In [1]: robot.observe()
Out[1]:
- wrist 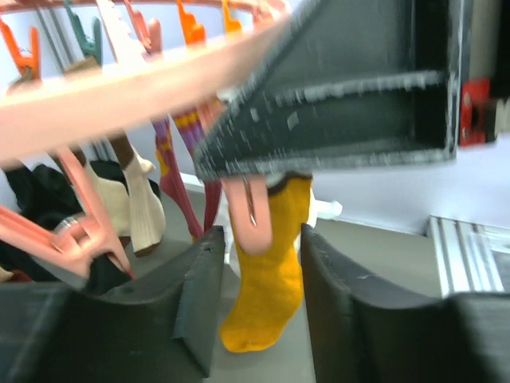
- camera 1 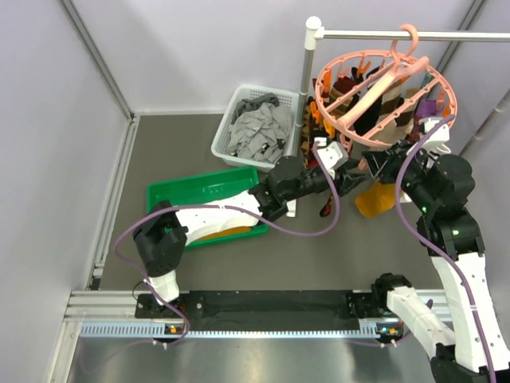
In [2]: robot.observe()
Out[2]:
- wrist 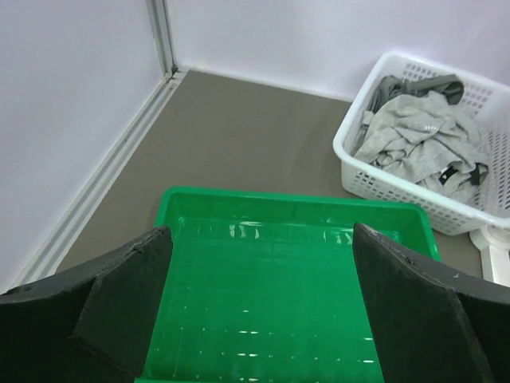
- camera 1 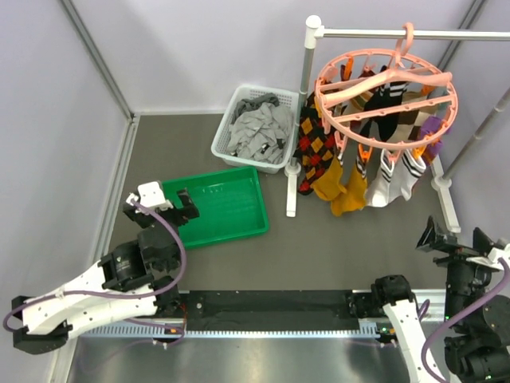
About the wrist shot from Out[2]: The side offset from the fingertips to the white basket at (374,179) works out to 0.161 meters right.
